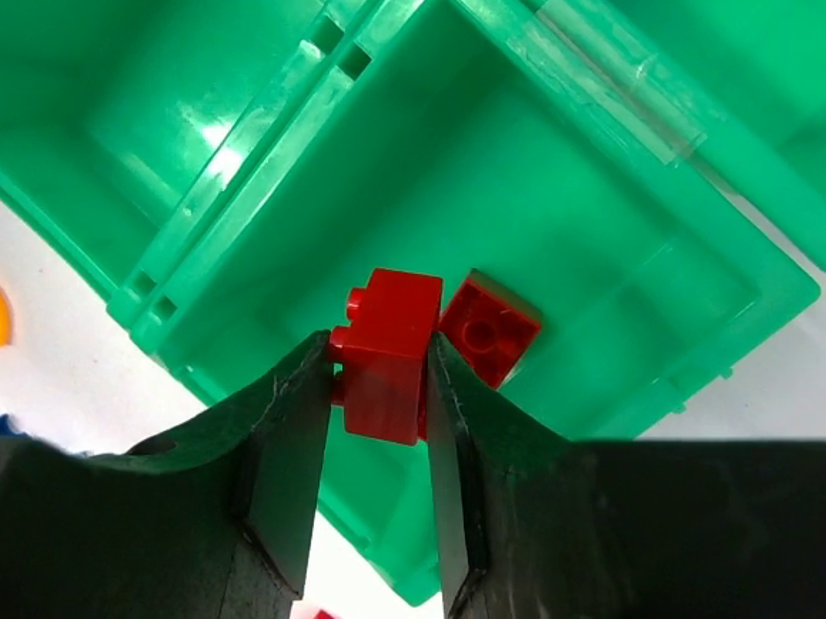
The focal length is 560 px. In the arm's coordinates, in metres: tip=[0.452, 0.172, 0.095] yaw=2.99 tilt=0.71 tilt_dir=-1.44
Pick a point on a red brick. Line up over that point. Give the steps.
Red brick: pixel (388, 355)
Spot straight below the gripper: (376, 343)
Gap right in the image ≈ 0.008 m
Gap up in the image ≈ 0.003 m
Image right, in the arm's axes = (cos(yaw), sin(yaw)) = (cos(2.99), sin(2.99)) = (-0.989, 0.151)
Image up, in the arm's axes = (-sin(yaw), cos(yaw)) = (-0.151, -0.989)
Move = gap right · image right + gap up · image up = 0.008 · (-0.989, 0.151) + 0.003 · (-0.151, -0.989) = (-0.008, -0.002) m
New position = tip + move = (0.452, 0.172) + (-0.008, -0.002) = (0.444, 0.170) m
Length of the move = √((-0.008)² + (-0.002)²) = 0.008 m
Lined up to begin with (within 0.02 m)? 0.008 < 0.02, so yes
